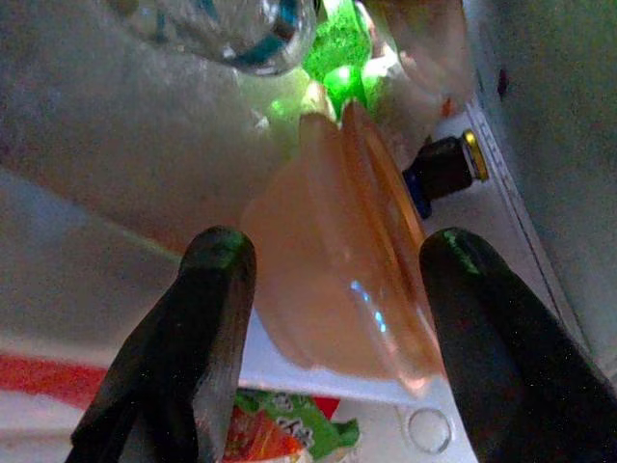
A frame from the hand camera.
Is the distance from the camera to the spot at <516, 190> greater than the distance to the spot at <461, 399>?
yes
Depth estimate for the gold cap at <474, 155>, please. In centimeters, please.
around 45.1 centimetres
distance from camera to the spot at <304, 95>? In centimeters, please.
around 38.4 centimetres
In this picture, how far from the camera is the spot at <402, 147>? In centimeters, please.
around 37.5 centimetres
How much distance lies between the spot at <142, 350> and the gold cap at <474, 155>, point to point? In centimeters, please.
around 45.8 centimetres
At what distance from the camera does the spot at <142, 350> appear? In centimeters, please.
around 6.1 centimetres
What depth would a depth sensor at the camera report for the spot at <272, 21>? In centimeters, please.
around 17.0 centimetres
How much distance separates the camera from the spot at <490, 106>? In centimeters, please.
around 45.6 centimetres
